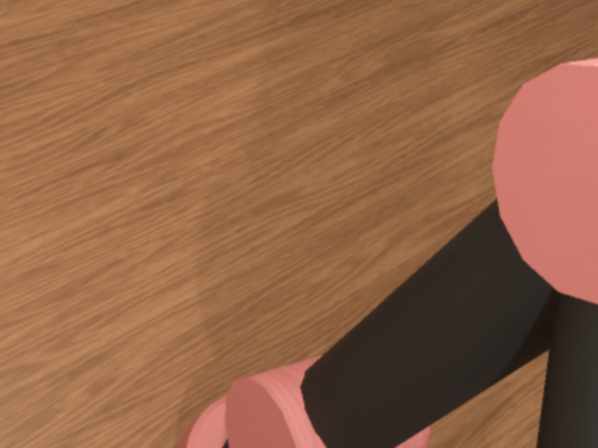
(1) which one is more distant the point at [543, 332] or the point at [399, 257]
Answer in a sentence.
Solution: That's the point at [399, 257].
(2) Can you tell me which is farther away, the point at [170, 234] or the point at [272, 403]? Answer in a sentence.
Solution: The point at [170, 234] lies farther out.
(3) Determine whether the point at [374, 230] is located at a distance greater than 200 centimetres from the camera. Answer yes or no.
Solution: no
